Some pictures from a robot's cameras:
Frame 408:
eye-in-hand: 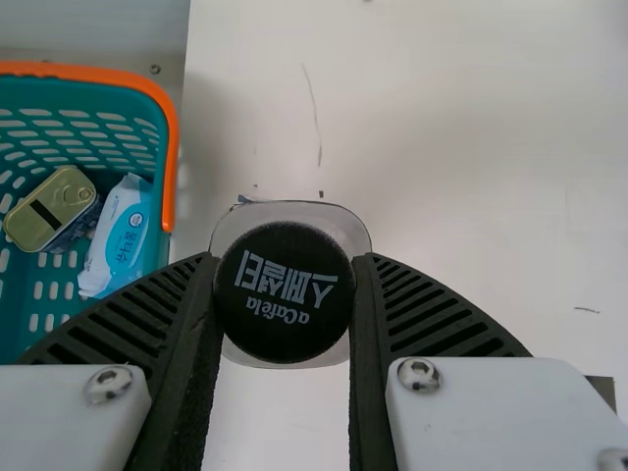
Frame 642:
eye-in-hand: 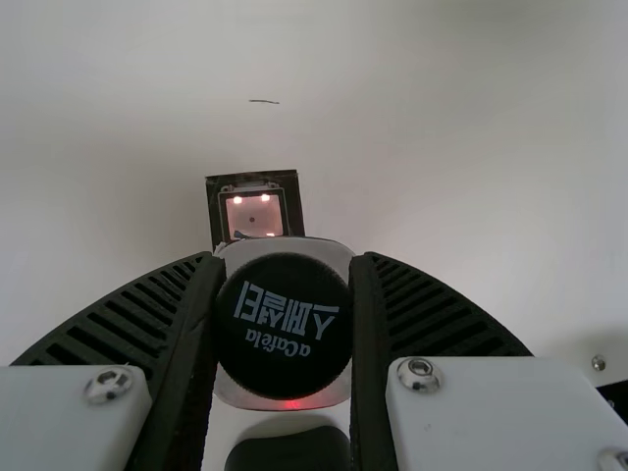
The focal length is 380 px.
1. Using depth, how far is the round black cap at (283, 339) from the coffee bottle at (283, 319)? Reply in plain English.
About 5 millimeters apart.
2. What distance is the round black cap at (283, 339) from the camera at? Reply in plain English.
Maybe 102 millimeters.
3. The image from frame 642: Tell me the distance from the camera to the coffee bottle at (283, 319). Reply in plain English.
Close to 103 millimeters.
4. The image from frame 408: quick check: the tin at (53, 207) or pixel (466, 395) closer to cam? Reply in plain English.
Pixel (466, 395) is in front.
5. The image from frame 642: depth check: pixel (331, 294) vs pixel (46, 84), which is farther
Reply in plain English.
I think pixel (46, 84).
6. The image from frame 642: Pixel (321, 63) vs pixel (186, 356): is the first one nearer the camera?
no
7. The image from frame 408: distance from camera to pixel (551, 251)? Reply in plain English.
345 millimeters, roughly.
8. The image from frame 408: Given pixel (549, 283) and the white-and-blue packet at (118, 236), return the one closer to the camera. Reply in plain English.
Closer: pixel (549, 283)
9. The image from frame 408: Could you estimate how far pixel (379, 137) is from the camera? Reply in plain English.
Roughly 354 millimeters from the viewpoint.
